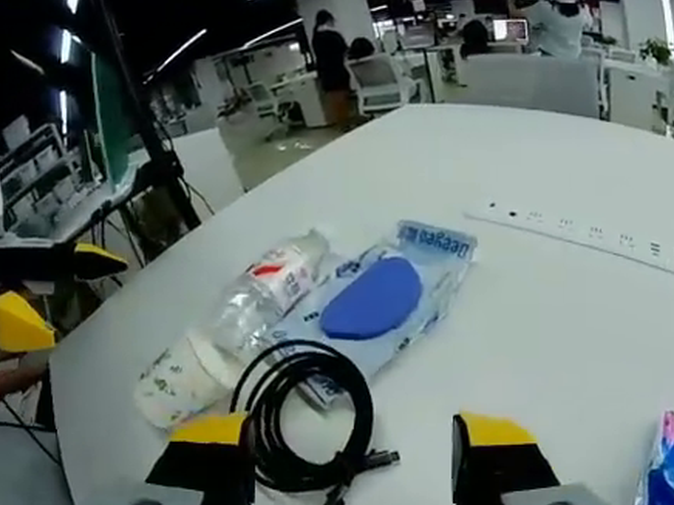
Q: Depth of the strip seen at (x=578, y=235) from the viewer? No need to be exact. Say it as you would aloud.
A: Thirty centimetres
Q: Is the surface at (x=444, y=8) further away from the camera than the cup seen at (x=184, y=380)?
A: Yes
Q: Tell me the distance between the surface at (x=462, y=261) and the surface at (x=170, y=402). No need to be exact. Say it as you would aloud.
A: Twenty-nine centimetres
